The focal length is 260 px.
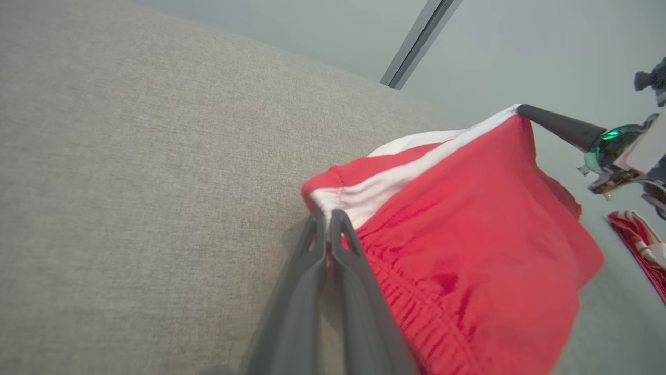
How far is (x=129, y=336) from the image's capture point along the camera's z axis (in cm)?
9.1

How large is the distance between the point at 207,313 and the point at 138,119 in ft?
0.395

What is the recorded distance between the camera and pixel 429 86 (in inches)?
27.40

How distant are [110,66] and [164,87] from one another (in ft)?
0.121

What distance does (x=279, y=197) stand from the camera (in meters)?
0.152

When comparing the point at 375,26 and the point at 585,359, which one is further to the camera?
the point at 375,26

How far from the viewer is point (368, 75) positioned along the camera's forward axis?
0.639m

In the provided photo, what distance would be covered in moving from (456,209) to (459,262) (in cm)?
4.4

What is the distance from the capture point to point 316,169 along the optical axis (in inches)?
6.99

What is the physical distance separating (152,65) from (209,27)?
0.108m

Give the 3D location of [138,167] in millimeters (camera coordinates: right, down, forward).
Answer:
(-101, -16, 129)

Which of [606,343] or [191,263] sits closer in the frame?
[191,263]

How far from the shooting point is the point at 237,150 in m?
0.161

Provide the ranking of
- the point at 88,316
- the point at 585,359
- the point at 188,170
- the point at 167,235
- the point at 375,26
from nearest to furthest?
the point at 88,316 → the point at 167,235 → the point at 188,170 → the point at 585,359 → the point at 375,26

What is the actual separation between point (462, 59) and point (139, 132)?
0.738 metres

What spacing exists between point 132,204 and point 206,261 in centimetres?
4.5

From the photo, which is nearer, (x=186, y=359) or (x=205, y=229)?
(x=186, y=359)

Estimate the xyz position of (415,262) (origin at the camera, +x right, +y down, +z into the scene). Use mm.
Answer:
(48, 38, 149)

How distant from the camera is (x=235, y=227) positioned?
0.131 metres

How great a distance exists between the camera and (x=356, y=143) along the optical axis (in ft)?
0.710

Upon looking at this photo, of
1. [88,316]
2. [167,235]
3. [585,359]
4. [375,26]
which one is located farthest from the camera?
[375,26]

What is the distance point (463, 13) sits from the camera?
55.5 cm

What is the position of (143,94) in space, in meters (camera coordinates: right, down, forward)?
(-0.122, -0.066, 0.160)
